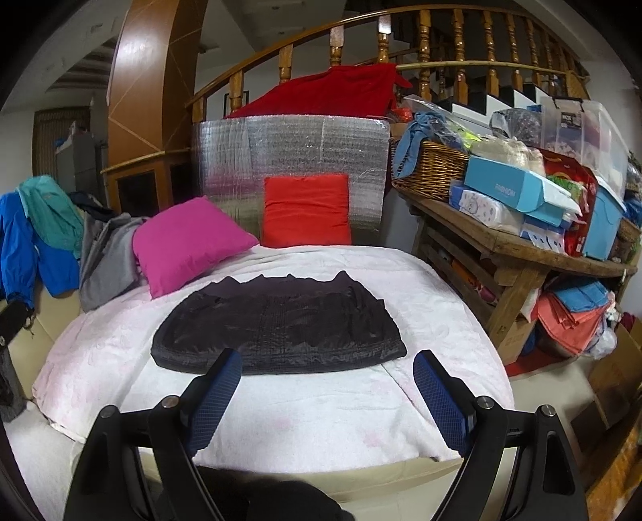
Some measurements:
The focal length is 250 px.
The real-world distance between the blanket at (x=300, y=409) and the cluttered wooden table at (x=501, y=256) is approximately 614 mm.
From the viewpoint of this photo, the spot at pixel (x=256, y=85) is 3351 mm away.
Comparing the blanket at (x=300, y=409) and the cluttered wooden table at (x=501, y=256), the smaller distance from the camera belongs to the blanket.
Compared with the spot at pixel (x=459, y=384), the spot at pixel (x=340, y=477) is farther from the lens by 230 mm.
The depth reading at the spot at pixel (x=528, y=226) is 524 mm.
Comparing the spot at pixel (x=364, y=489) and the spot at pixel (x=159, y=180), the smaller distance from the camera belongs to the spot at pixel (x=364, y=489).
